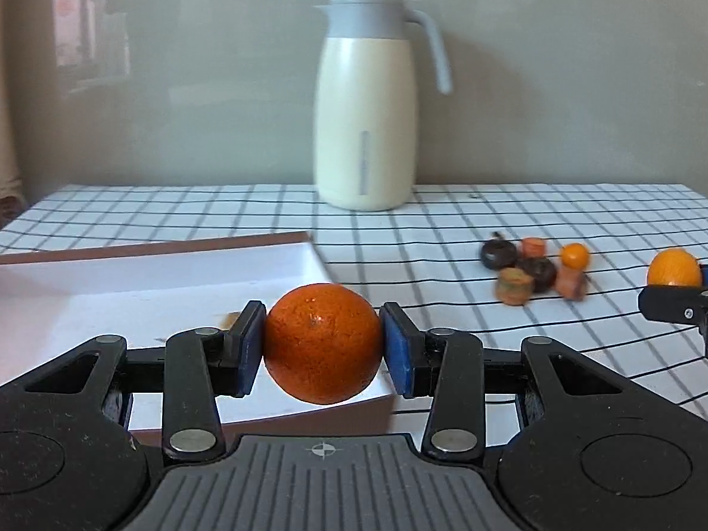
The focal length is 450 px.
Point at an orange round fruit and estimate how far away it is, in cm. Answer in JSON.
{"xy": [322, 332], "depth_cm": 12.7}
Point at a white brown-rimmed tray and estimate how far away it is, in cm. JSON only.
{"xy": [11, 313], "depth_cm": 33.0}
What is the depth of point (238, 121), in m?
0.669
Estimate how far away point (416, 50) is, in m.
0.625
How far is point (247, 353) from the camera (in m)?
0.106
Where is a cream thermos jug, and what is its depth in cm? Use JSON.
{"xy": [365, 101], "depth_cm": 52.6}
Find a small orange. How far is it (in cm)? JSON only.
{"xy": [574, 254], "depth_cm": 41.0}
